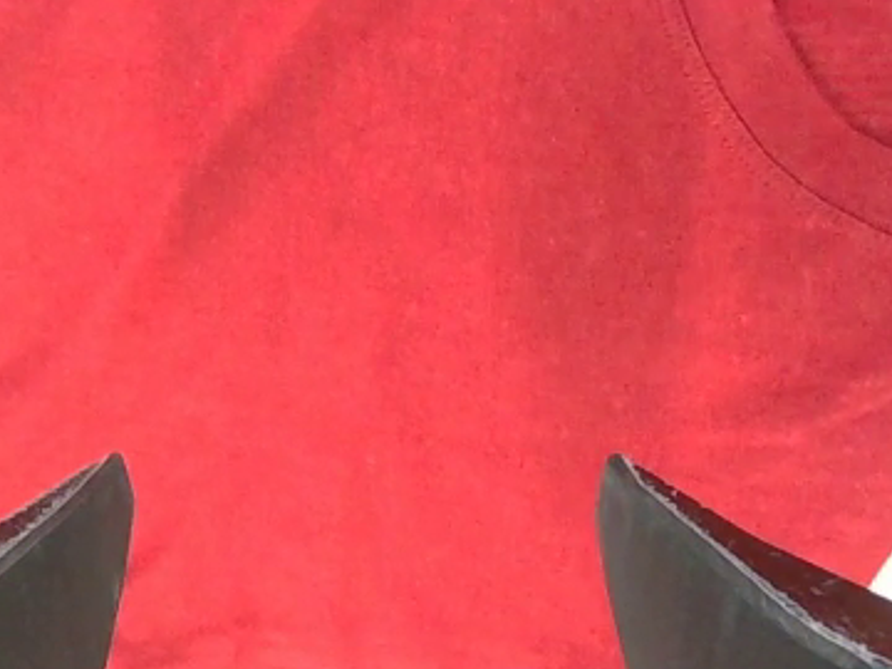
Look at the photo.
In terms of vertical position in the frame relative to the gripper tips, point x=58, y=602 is further down.
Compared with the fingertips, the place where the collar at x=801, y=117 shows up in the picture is higher.
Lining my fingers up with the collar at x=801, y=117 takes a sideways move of 4 inches right.
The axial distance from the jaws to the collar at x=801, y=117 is 5 inches.
